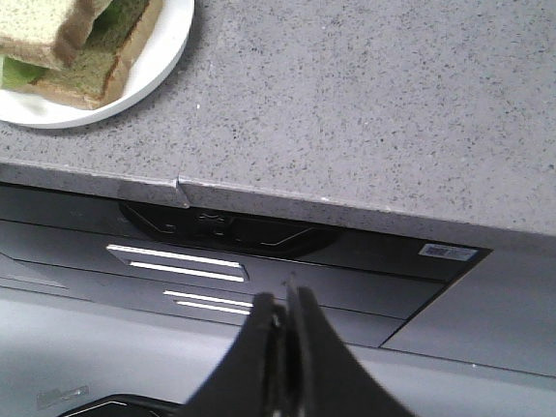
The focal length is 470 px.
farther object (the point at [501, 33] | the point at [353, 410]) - the point at [501, 33]
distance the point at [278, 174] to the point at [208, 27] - 5 inches
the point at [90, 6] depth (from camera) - 11 inches
